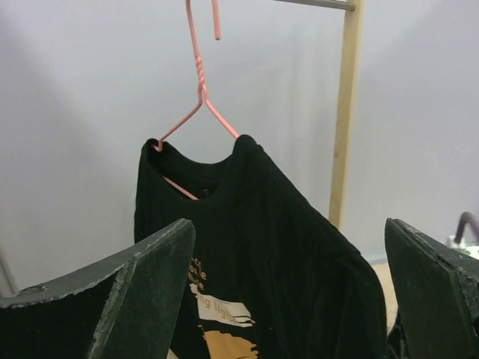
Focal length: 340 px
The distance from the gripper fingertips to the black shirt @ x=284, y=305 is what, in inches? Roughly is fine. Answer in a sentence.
The black shirt is located 6 inches from the end effector's fingertips.
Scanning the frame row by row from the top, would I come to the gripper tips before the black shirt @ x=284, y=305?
Yes.
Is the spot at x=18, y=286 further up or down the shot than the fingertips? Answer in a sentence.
The spot at x=18, y=286 is further down in the shot.
